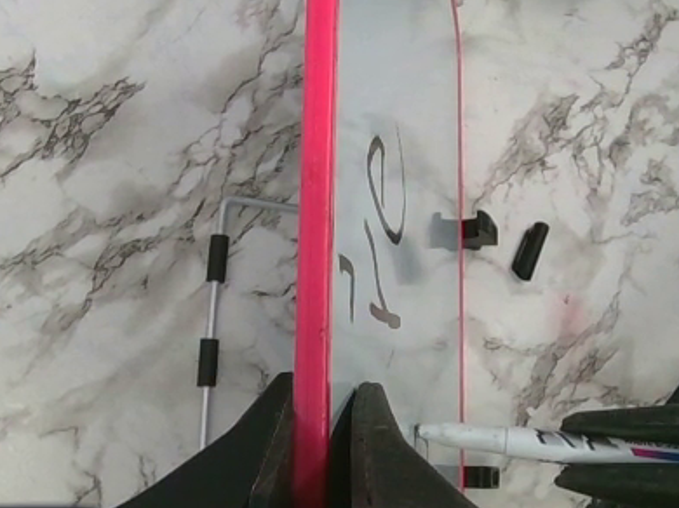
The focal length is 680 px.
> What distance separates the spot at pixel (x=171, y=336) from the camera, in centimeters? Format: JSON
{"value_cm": 36.6}
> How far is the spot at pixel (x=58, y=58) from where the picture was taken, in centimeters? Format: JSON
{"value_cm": 38.2}
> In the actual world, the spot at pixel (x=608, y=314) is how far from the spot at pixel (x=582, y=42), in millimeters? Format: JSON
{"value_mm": 206}
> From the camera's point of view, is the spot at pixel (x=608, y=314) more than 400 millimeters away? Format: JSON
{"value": true}
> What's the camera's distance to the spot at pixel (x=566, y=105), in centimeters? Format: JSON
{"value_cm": 50.2}
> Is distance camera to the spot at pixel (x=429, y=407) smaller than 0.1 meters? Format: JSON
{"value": false}
